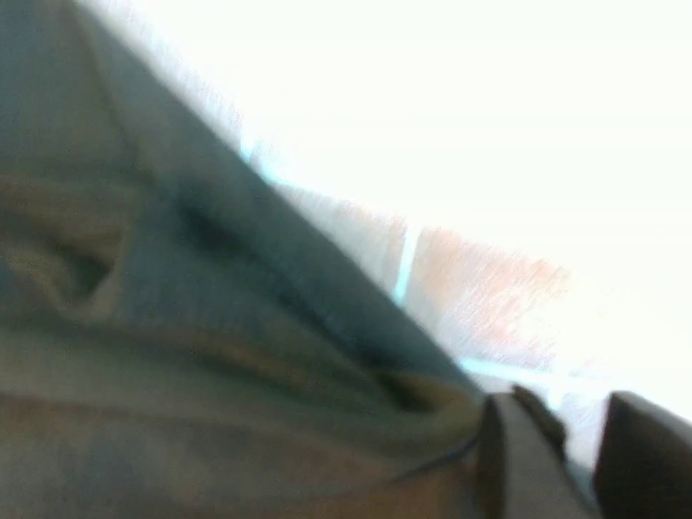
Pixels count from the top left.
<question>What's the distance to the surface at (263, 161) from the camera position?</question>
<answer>It's roughly 0.157 m from the lens.</answer>
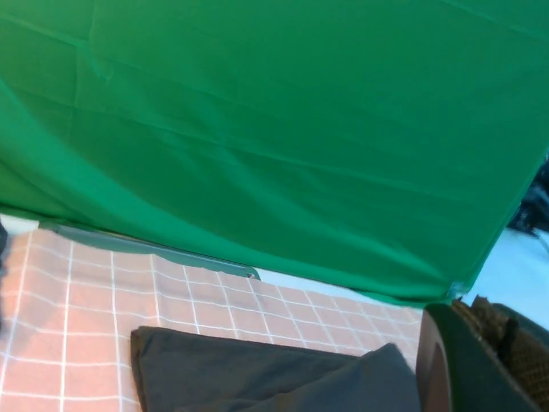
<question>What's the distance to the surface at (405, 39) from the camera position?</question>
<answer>It's roughly 0.667 m from the lens.</answer>
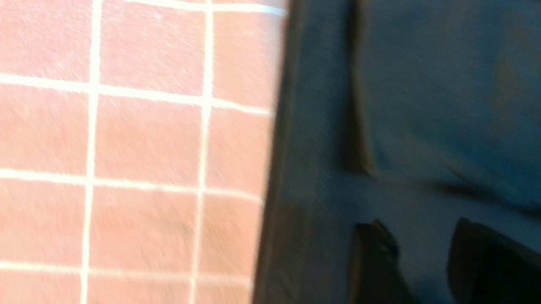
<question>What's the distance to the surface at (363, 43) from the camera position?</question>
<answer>It's roughly 0.171 m from the lens.</answer>
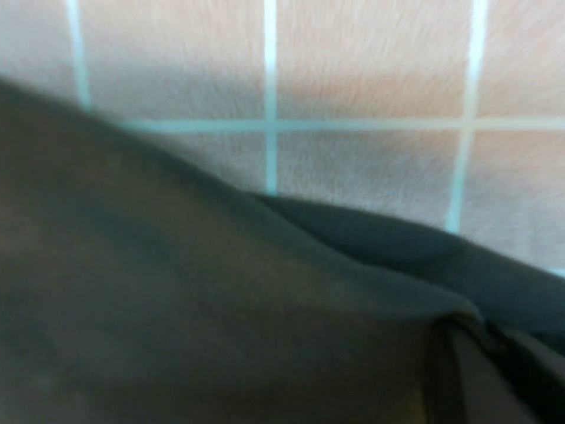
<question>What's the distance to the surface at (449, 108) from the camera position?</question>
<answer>It's roughly 0.120 m from the lens.</answer>
